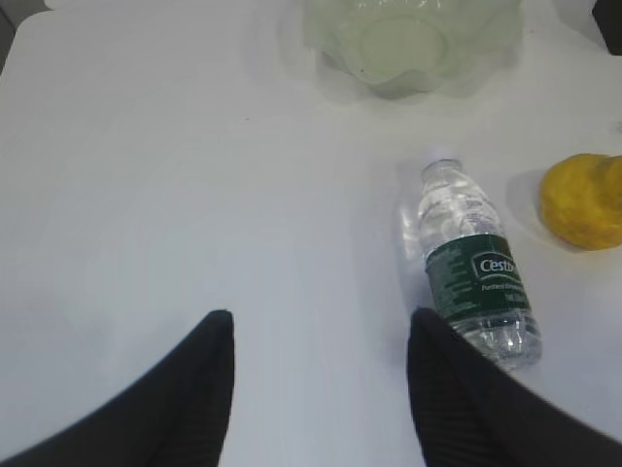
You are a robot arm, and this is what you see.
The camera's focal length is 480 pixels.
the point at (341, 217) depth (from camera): 16.2 in
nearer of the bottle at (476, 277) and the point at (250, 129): the bottle at (476, 277)
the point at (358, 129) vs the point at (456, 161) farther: the point at (358, 129)
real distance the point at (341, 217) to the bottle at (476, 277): 5.2 in
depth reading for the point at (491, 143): 17.4 in
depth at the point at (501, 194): 16.3 in
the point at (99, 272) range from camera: 15.6 in
